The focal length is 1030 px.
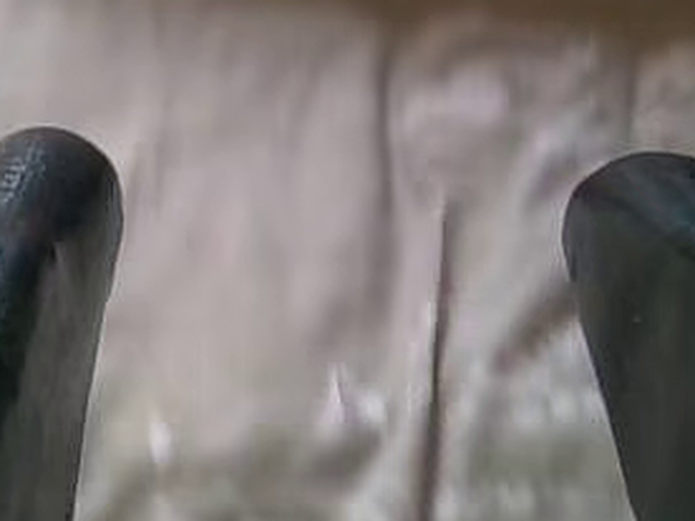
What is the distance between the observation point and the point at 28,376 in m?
0.067

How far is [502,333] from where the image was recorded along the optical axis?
18.32 inches

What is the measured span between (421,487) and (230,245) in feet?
0.467

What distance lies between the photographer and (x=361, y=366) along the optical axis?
449mm

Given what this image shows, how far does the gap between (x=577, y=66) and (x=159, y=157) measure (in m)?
0.238

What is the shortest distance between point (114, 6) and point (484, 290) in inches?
10.70

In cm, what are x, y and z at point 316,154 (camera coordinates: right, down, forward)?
(-1.8, -5.5, 51.8)

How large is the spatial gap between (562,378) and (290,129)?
0.185 m

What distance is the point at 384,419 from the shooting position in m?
0.436

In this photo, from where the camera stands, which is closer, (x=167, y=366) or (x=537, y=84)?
(x=167, y=366)

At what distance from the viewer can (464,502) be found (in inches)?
16.54

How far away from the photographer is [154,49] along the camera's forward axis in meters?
0.552

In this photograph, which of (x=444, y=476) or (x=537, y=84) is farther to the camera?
(x=537, y=84)

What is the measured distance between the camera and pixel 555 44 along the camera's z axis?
0.575 m

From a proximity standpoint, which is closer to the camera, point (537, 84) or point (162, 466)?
point (162, 466)

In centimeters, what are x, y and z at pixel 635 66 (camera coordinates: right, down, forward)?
(16.0, -10.9, 57.2)

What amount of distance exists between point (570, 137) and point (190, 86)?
20.4 cm

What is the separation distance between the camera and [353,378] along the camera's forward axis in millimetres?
446

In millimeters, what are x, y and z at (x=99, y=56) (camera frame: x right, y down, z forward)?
(-139, -113, 547)

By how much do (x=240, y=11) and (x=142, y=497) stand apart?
291 millimetres

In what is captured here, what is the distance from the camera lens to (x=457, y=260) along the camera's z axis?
1.596 feet
